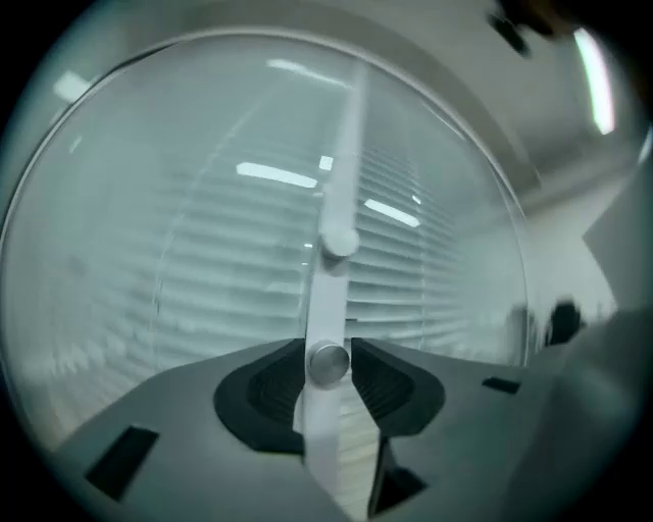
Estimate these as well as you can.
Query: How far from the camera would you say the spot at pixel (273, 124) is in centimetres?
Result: 17.4 cm
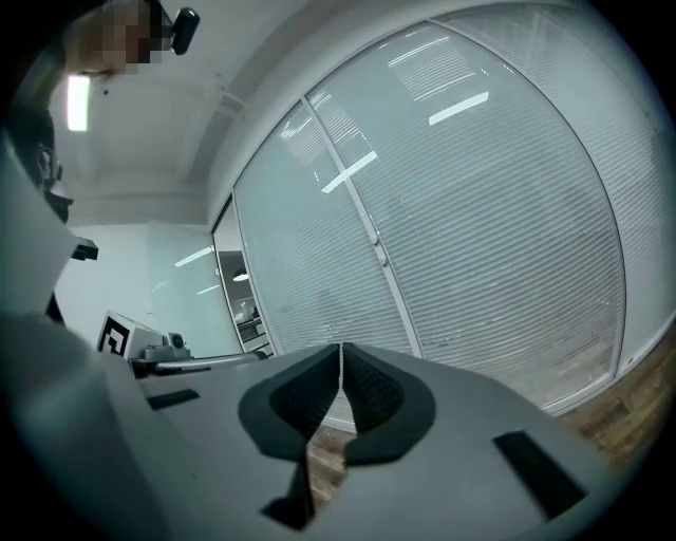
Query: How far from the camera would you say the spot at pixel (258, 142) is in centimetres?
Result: 116.5 cm
